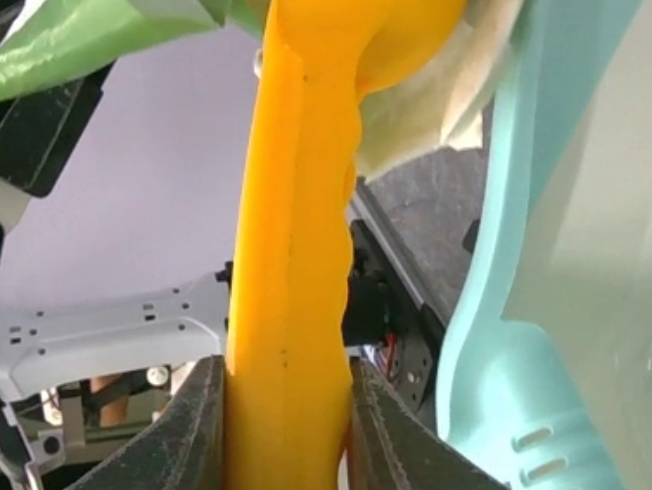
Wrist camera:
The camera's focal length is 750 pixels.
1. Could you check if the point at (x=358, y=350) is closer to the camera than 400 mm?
No
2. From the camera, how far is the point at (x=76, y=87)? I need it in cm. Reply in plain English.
Seen from the camera, the point at (x=76, y=87) lies at a depth of 26.8 cm.
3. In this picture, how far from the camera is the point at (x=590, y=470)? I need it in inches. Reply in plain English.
The z-distance from the camera to the point at (x=590, y=470) is 11.0 in.
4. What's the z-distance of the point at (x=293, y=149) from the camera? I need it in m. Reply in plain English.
In this image, the depth of the point at (x=293, y=149) is roughly 0.147 m.
